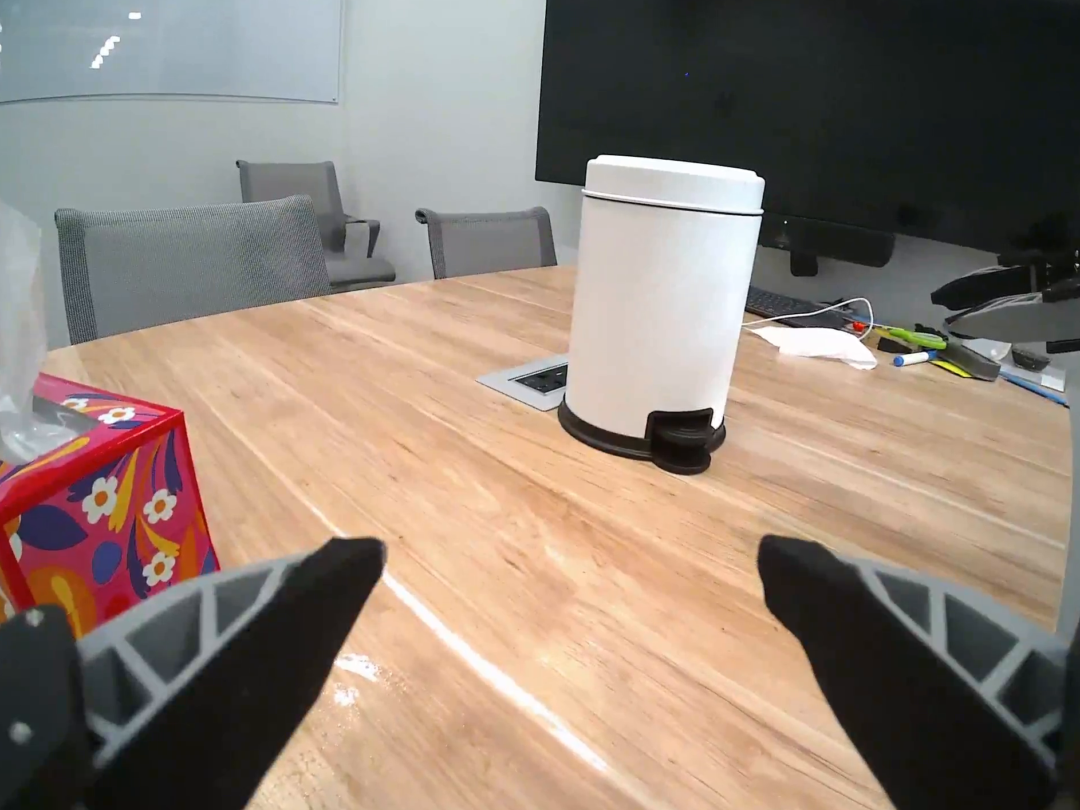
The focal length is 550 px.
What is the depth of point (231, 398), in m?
0.57
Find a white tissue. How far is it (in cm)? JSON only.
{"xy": [795, 341], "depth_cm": 94.1}
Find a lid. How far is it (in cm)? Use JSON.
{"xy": [622, 179], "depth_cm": 45.9}
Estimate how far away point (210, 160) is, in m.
2.16
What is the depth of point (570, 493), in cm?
46.8
